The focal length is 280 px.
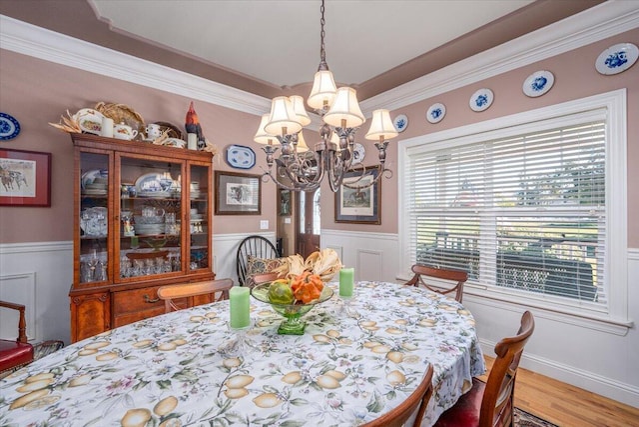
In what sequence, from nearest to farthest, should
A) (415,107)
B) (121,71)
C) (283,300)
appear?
(283,300) < (121,71) < (415,107)

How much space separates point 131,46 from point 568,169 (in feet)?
11.7

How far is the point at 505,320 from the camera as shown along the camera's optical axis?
230 cm

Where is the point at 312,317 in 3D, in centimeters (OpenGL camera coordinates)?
(-4, -51, -135)

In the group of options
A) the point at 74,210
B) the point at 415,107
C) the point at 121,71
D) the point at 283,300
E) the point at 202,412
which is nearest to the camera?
the point at 202,412

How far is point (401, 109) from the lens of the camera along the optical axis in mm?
3025

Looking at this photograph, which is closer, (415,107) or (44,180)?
(44,180)

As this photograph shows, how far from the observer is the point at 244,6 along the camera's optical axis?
6.02 ft

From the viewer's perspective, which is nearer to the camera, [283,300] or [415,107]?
[283,300]

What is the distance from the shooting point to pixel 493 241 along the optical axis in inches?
95.0

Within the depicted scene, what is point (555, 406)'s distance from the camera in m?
1.80

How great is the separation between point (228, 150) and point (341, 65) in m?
1.51

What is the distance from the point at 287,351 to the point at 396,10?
7.07 feet

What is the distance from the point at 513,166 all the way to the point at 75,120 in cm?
343

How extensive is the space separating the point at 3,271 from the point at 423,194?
359 cm

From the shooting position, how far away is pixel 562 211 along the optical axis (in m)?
2.05

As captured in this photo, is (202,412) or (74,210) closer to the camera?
(202,412)

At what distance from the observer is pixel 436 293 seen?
197cm

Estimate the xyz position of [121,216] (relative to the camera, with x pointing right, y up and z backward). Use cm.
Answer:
(-162, -2, -225)

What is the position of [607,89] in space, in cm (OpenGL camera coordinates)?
(192, 83, -184)

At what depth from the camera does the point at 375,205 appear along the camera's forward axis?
325 cm

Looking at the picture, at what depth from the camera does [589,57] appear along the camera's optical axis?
1.91m

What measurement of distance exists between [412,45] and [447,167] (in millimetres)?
1144
